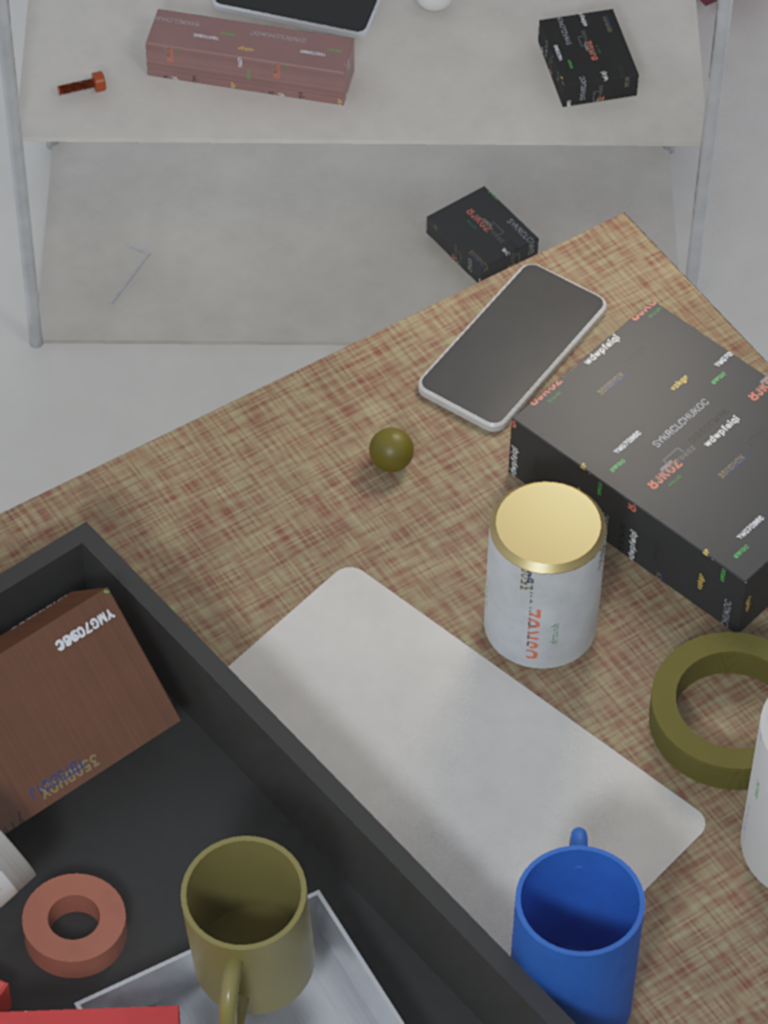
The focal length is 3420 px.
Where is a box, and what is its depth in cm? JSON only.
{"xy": [664, 457], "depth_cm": 226.1}
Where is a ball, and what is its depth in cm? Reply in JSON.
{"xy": [391, 449], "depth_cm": 230.2}
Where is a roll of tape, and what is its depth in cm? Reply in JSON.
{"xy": [82, 950], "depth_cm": 206.1}
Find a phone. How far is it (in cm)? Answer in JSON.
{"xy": [512, 347], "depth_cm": 238.6}
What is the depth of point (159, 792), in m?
2.156
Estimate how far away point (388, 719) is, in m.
2.196
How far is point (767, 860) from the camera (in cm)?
209.4
